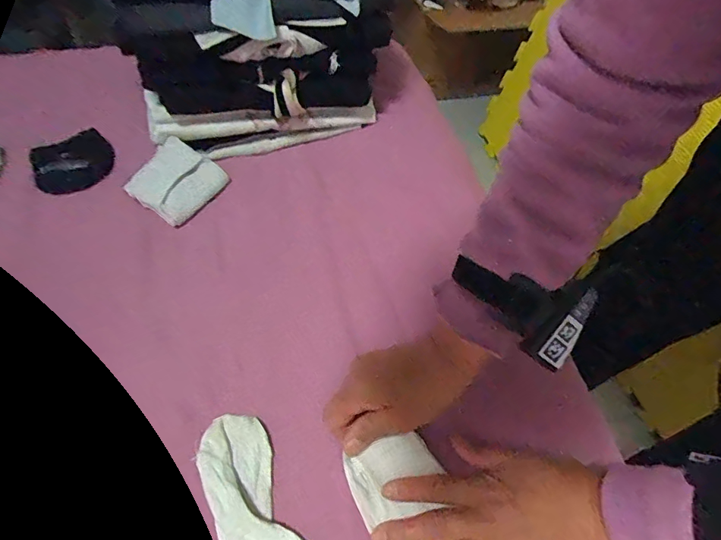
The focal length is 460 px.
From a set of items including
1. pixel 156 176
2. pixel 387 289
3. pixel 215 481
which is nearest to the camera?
pixel 215 481

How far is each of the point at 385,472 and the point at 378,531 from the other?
4.1 cm

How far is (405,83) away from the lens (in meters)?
0.59

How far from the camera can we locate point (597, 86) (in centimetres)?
27.7

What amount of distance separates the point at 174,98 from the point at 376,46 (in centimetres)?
23.2

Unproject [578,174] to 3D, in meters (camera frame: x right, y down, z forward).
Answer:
(0.141, -0.062, 0.297)

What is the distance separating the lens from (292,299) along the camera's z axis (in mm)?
675

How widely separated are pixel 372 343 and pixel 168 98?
1.454 ft

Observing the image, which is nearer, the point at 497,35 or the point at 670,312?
the point at 670,312

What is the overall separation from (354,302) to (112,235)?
0.35 metres

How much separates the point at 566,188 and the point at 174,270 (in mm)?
463

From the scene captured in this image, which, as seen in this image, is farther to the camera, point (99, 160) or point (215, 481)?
point (99, 160)

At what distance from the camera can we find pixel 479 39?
3.849 ft

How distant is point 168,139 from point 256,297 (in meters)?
0.24

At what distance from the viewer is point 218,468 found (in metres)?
0.35

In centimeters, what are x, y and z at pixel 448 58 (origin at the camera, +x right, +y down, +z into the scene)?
(22.4, -54.3, 117.6)

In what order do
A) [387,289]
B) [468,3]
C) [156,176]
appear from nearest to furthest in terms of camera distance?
[156,176], [387,289], [468,3]

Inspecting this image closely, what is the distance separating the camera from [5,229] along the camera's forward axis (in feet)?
1.65

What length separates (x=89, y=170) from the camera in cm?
52.2

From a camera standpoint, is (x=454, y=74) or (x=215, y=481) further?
(x=454, y=74)

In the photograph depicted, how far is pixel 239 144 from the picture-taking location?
55.6 centimetres

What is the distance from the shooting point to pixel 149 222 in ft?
1.77

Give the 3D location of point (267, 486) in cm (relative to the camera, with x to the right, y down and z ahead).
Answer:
(-7.2, 16.7, 35.5)
